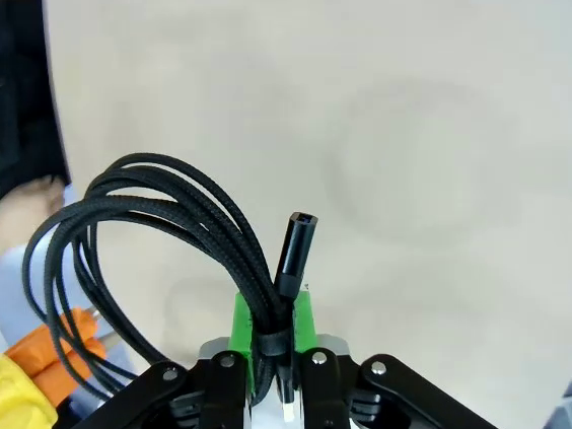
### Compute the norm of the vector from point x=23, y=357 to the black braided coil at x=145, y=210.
1455 mm

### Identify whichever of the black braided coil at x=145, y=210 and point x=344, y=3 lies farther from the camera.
point x=344, y=3

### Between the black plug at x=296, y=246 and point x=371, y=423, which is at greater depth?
the black plug at x=296, y=246

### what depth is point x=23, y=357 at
1074 mm

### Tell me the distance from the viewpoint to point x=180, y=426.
93 mm

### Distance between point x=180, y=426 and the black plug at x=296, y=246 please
72 mm

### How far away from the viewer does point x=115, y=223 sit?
382 mm

